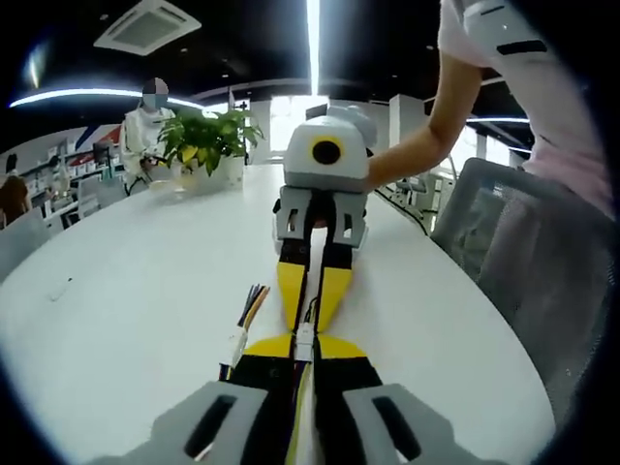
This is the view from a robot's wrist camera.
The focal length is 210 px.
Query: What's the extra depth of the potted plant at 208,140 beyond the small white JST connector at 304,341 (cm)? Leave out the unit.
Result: 41.3
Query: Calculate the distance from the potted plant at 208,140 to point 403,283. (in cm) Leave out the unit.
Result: 63.1
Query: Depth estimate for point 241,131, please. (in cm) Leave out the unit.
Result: 58.9
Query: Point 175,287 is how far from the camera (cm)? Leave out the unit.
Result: 18.7
